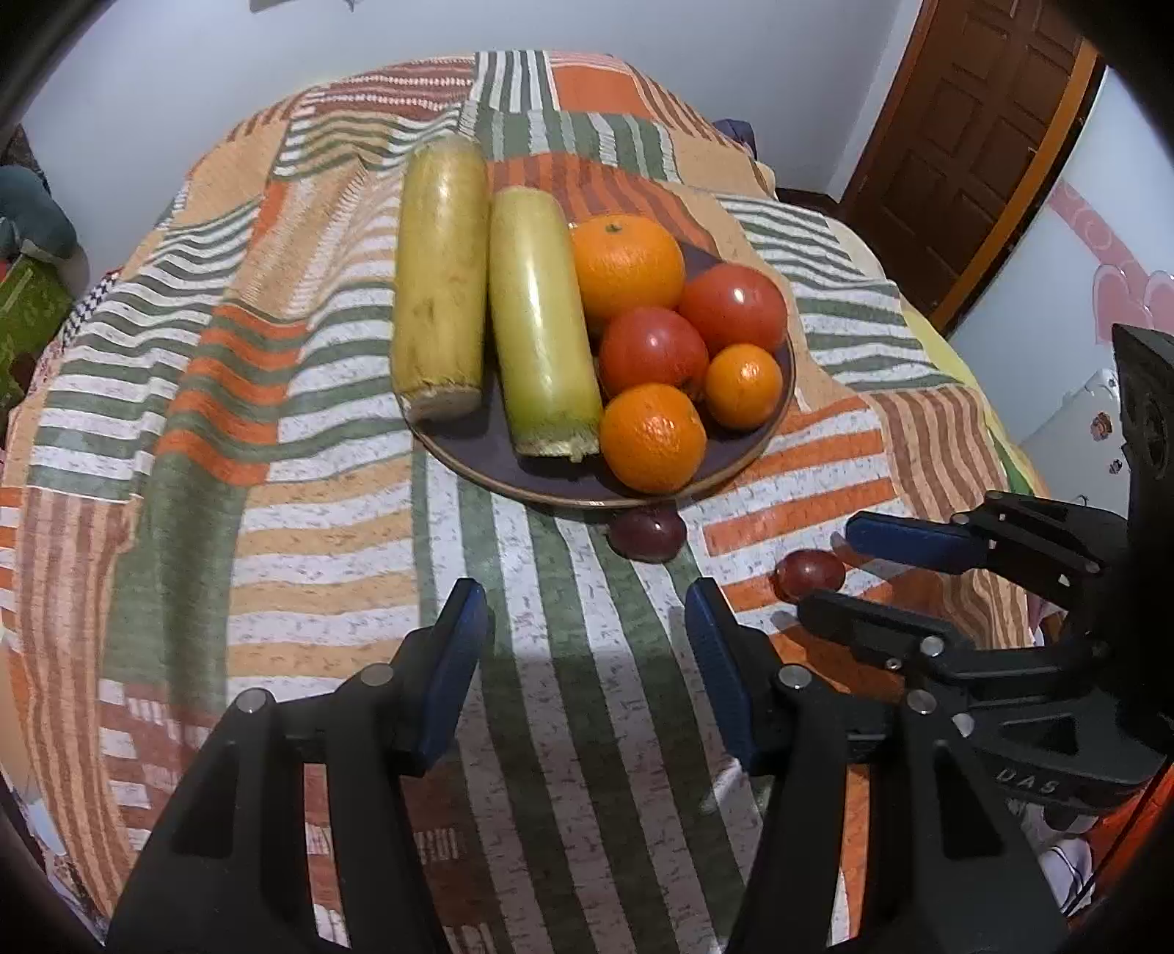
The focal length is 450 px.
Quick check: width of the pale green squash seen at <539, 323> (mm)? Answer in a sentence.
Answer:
From the image, the width of the pale green squash seen at <539, 323> is estimated at 35 millimetres.
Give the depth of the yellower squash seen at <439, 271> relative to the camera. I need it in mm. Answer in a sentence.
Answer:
Looking through the camera, the yellower squash seen at <439, 271> is about 138 millimetres away.
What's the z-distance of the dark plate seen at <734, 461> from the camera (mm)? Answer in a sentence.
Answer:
Measured from the camera, the dark plate seen at <734, 461> is 166 millimetres away.
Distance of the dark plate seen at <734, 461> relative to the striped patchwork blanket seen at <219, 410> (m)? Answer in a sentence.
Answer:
Taking depth into account, the striped patchwork blanket seen at <219, 410> and the dark plate seen at <734, 461> are 0.234 metres apart.
